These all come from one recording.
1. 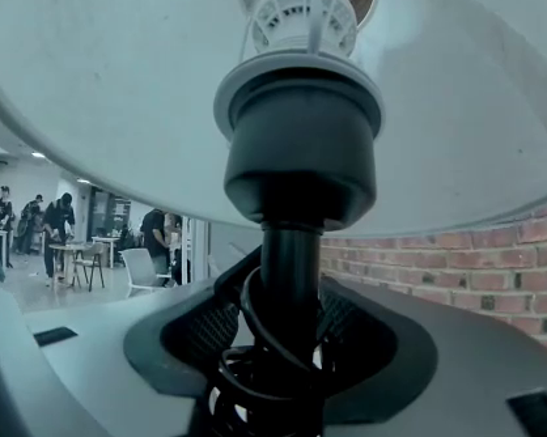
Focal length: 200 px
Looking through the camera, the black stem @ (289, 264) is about 78 millimeters away.
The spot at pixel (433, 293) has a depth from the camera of 509 millimeters.
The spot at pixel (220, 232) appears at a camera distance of 859 millimeters.
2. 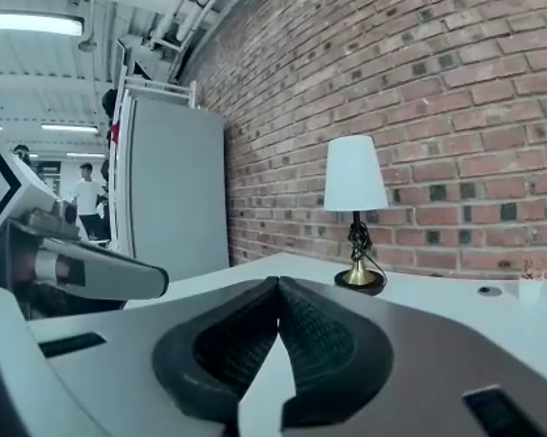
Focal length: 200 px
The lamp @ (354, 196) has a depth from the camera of 415 millimeters.
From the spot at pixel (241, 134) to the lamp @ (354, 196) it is 838 millimeters.
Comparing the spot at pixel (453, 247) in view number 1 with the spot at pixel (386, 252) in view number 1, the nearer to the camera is the spot at pixel (453, 247) in view number 1.
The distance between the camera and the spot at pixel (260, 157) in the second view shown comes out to 930 millimeters.
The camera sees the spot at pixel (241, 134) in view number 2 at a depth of 1036 millimeters.
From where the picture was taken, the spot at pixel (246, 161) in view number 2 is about 1022 millimeters away.
